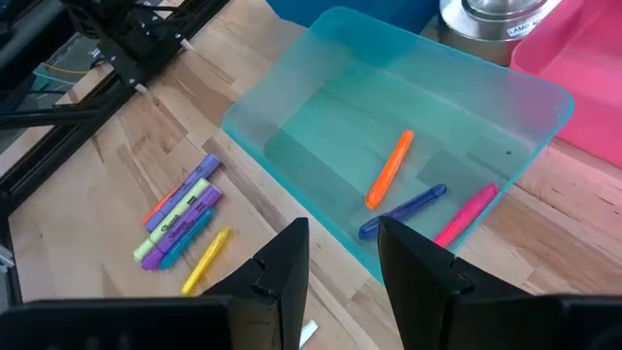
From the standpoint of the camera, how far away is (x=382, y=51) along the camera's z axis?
0.344 m

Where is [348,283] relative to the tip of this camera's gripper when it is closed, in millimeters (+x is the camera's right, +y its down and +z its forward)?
(18, 77, 170)

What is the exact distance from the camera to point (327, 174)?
33.3 centimetres

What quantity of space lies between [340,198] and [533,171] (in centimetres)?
16.9

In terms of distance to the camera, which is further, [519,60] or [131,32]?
[131,32]

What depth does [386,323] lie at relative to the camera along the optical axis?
0.255m

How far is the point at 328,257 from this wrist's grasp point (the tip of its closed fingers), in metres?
0.196

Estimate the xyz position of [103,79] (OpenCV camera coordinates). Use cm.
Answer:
(-37.8, -17.0, 55.3)

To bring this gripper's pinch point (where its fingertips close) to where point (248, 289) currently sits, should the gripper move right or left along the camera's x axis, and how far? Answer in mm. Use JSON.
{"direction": "left", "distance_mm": 24}

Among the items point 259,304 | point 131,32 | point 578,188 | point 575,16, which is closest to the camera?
point 259,304

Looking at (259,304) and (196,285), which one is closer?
(259,304)

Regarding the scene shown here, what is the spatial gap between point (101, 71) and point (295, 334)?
2.307 ft

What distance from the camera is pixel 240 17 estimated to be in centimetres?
51.7

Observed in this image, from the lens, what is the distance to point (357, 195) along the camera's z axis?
0.311 m

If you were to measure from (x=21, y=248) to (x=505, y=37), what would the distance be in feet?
2.231

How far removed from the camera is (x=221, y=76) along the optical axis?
469 mm

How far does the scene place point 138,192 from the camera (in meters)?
0.426

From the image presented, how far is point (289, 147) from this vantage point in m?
0.366

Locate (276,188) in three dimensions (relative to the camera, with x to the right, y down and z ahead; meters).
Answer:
(-0.044, 0.014, 0.349)

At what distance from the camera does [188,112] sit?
462 millimetres

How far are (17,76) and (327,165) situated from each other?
2.538 feet

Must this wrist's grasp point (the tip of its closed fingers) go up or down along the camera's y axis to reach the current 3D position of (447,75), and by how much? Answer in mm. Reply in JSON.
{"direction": "up", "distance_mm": 111}

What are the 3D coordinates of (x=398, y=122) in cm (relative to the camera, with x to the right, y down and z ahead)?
(8.6, -5.5, 32.9)

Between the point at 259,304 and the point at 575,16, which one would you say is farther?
the point at 575,16

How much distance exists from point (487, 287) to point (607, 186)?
0.262 m

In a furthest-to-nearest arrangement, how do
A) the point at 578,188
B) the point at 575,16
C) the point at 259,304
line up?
1. the point at 575,16
2. the point at 578,188
3. the point at 259,304

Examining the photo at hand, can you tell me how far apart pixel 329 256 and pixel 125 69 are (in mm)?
473
